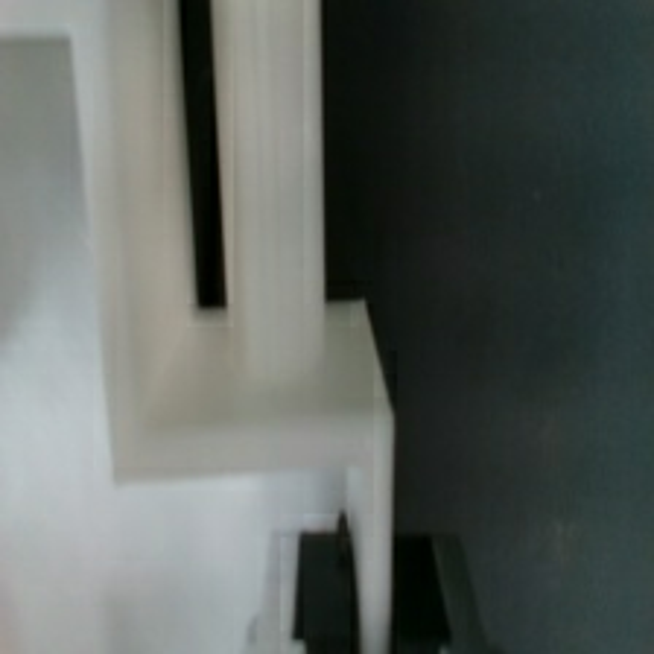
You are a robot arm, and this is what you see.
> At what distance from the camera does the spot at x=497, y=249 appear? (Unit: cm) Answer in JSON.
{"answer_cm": 12}
